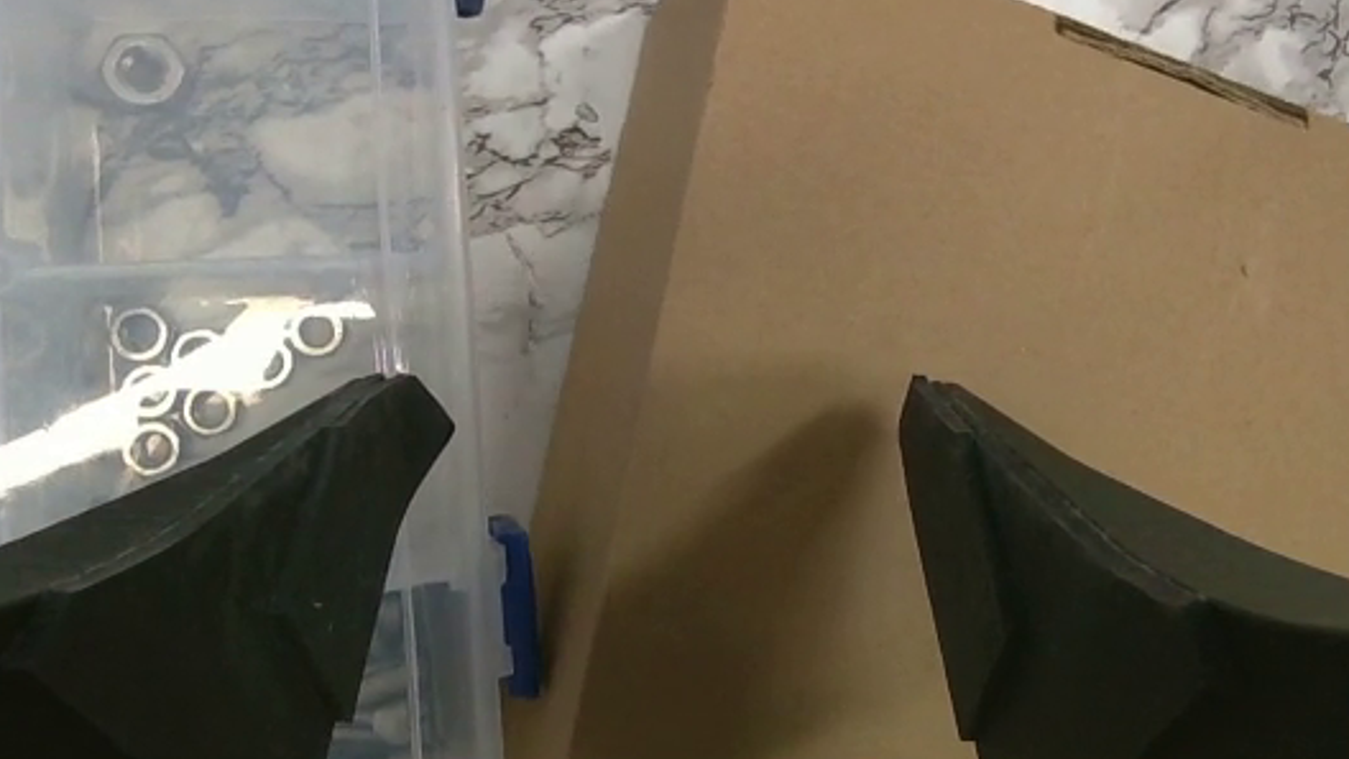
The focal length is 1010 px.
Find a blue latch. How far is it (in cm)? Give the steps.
Location: (519, 599)
Endpoints: (509, 518), (527, 699)
Span in the image = sqrt((527 - 509)^2 + (699 - 518)^2) = 182 px
Actual span: about 3.0 cm
Distance = focal length * actual span / span in the image = 1010 * 3.0 / 182 = 16.6 cm
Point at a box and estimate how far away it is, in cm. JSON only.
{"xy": [200, 228], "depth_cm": 18.5}
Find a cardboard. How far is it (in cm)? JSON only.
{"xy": [892, 175], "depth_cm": 16.4}
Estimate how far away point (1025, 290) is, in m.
0.170
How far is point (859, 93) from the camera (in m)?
0.163
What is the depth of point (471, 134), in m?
0.205
